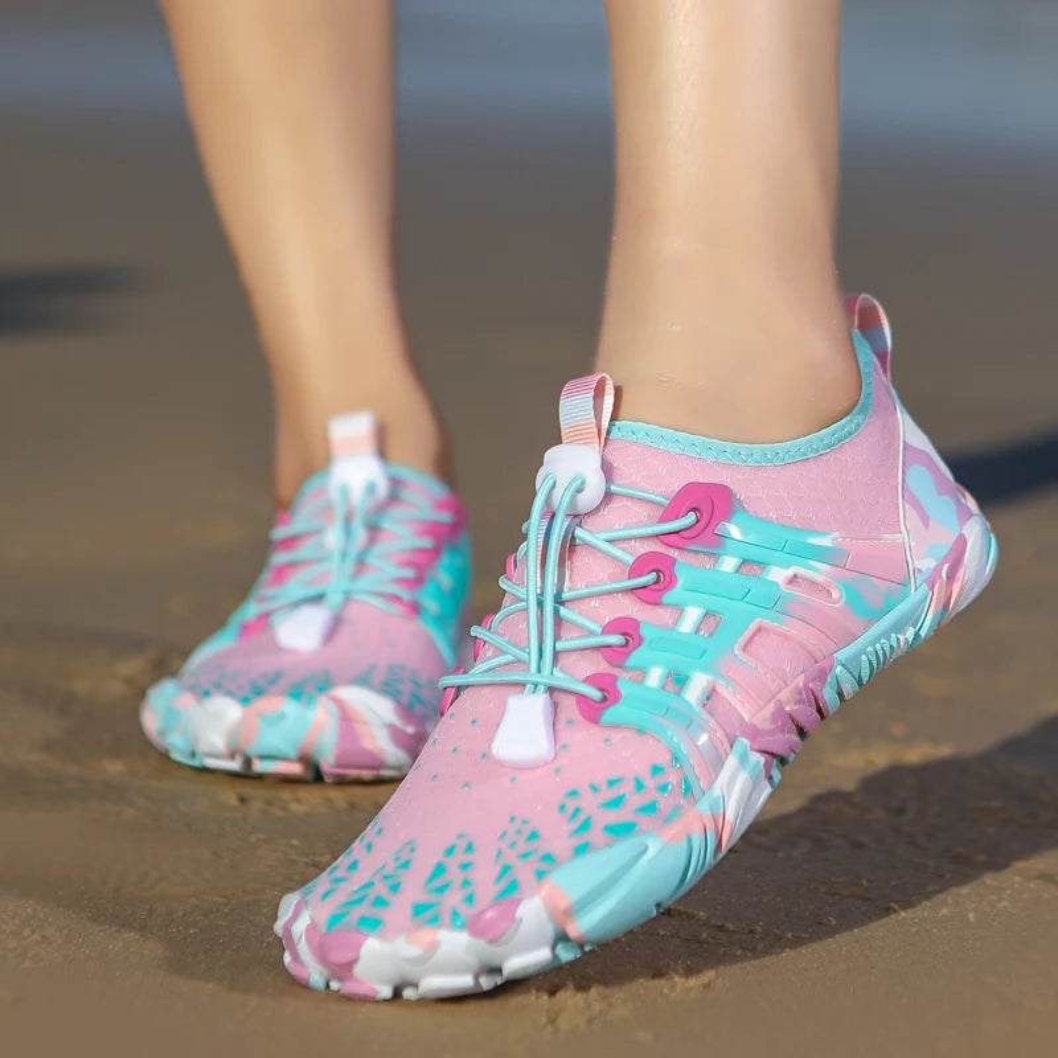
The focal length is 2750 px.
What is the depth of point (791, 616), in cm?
84.9
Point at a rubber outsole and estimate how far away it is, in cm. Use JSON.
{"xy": [635, 858], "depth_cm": 78.1}
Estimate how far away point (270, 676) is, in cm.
102.4
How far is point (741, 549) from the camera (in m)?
0.85
